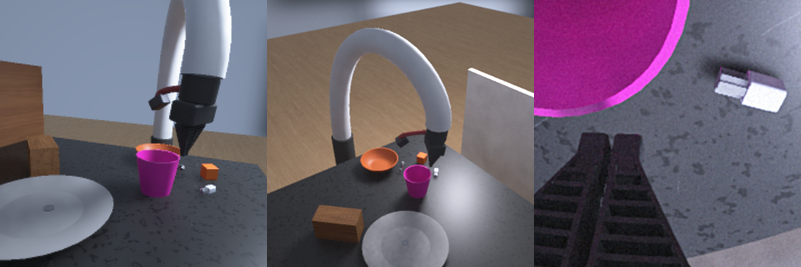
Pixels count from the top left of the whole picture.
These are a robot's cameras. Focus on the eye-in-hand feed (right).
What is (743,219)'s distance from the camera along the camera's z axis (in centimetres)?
28.4

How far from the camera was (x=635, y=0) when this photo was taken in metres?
0.14

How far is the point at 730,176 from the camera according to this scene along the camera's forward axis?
0.25 meters

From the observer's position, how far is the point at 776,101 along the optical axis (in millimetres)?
192
